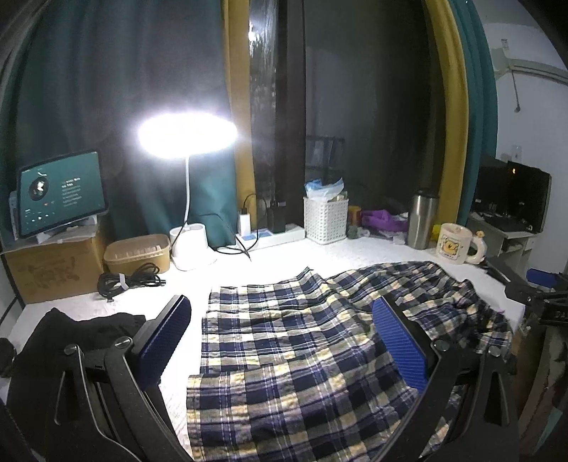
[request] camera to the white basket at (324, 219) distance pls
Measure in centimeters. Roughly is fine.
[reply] 55 centimeters
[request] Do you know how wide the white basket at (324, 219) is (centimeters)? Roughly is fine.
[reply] 12 centimeters
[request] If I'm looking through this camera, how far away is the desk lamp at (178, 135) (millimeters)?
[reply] 303 millimeters
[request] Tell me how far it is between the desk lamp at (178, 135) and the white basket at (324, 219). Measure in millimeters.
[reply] 395 millimeters
